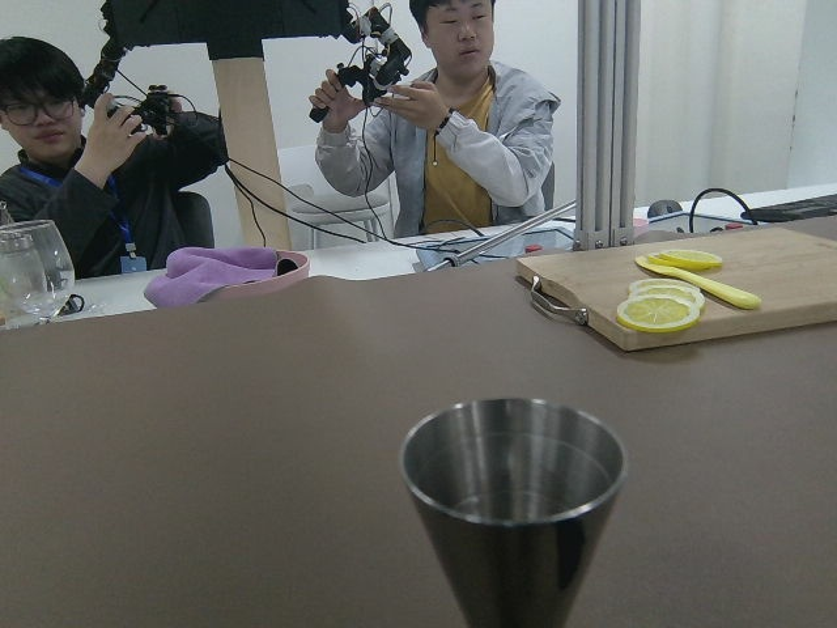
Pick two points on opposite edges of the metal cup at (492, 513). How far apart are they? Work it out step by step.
Real size ≈ 3.6 cm
Endpoints: (419, 513), (607, 513)
Apparent size = 607 - 419 = 188 px
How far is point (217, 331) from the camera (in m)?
0.566
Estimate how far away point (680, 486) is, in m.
0.300
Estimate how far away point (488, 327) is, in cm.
52.5
